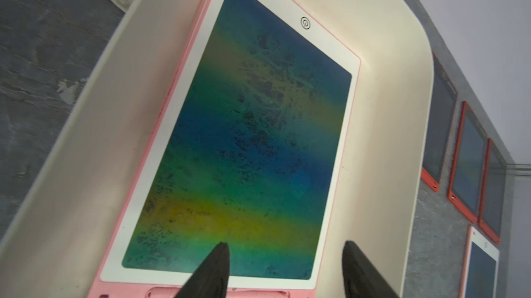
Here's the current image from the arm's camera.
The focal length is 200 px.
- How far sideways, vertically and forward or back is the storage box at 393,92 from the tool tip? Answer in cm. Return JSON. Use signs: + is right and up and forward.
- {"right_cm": 13.5, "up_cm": 3.3, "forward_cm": 17.5}
